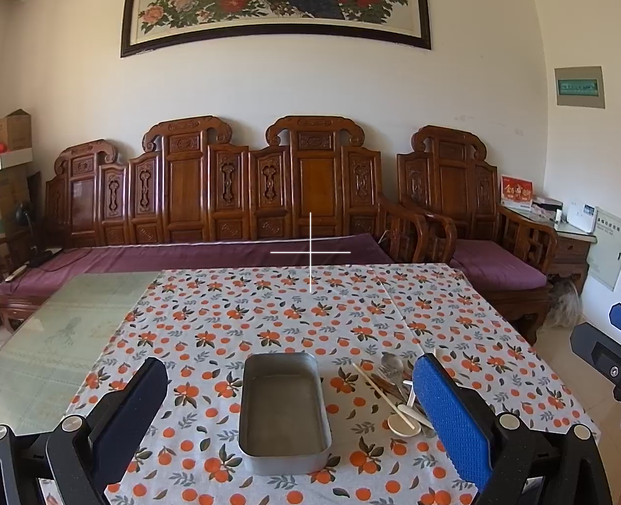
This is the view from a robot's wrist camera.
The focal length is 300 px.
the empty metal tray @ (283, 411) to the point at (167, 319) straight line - 40 cm
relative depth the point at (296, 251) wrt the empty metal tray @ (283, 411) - 97 cm
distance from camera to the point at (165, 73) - 138 cm
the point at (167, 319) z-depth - 68 cm
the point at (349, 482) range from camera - 32 cm
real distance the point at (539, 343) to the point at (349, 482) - 159 cm
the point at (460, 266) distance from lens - 121 cm
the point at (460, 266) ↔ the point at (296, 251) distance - 75 cm
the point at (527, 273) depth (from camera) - 119 cm
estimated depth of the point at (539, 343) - 129 cm
